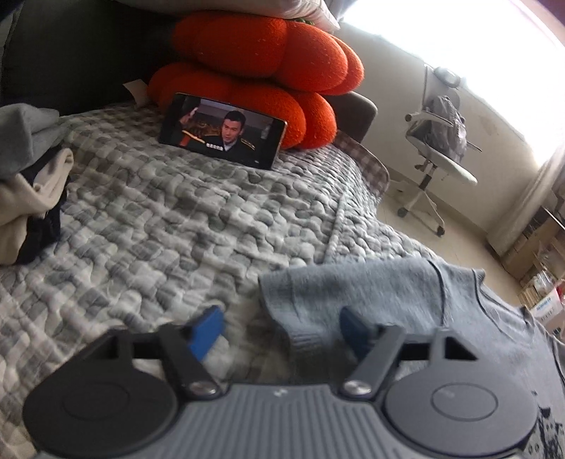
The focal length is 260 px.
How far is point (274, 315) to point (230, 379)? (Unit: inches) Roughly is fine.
Just about 2 in.
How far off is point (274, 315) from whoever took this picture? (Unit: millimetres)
Close to 152 mm.
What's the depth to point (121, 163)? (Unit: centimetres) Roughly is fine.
Estimated at 22 cm.
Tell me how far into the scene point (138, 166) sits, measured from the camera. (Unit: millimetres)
Point (138, 166) sits about 225 mm away.
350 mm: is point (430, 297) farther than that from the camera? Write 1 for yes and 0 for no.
0
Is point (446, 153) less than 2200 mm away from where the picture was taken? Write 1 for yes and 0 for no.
1
